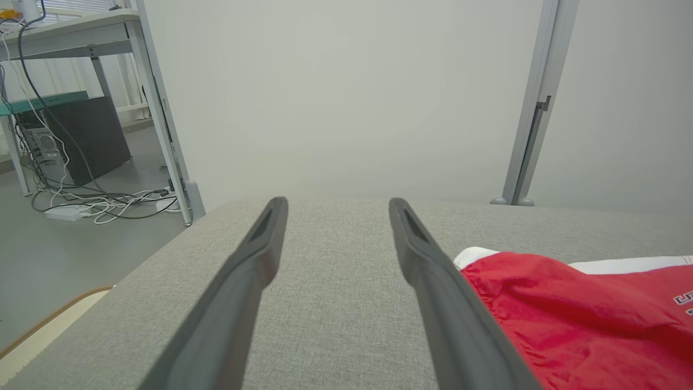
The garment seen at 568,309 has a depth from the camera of 212 millimetres.
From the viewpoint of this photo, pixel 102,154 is 1584 millimetres away.
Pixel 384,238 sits 352 millimetres from the camera.
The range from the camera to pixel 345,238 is 358 millimetres.
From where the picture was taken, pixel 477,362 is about 53 millimetres away.
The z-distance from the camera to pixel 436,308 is 66 millimetres.
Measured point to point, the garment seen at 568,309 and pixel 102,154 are 2204 millimetres apart.
